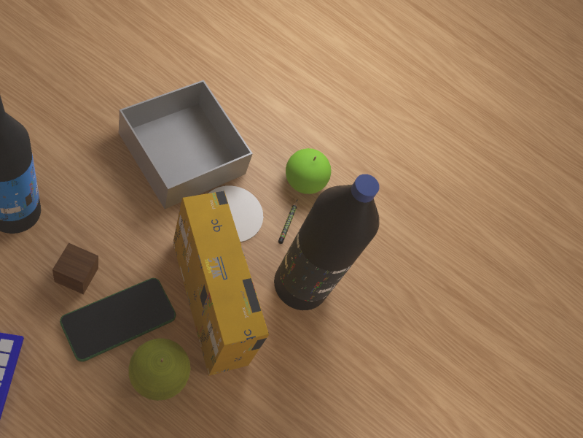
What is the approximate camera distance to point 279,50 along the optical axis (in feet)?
4.214

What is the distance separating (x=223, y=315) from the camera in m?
0.866

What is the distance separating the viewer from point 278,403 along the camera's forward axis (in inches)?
38.55

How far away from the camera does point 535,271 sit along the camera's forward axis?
119.3cm

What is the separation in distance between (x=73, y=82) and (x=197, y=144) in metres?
0.230

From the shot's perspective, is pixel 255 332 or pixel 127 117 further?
pixel 127 117

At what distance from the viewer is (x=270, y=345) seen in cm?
101.6

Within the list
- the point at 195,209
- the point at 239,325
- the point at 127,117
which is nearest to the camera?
the point at 239,325

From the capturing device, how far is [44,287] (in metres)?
0.974

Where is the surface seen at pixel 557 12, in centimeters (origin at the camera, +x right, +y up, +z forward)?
(59.3, 45.9, 153.0)

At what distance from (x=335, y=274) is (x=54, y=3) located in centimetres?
71.5

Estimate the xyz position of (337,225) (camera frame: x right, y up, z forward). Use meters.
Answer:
(0.056, -0.008, 0.840)

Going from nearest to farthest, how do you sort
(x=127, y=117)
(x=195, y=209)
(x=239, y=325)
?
1. (x=239, y=325)
2. (x=195, y=209)
3. (x=127, y=117)

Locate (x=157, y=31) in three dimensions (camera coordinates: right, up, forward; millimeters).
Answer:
(-242, 337, 1235)

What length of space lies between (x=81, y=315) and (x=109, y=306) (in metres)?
0.041

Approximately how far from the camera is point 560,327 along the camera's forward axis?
3.779 ft

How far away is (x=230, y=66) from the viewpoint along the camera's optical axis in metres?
1.239

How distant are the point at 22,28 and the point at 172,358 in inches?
25.60

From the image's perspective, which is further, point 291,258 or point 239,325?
point 291,258

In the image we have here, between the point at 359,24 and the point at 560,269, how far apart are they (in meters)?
0.604

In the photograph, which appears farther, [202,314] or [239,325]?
[202,314]

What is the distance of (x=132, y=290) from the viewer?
0.996 metres

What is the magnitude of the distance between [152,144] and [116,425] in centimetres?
44.8
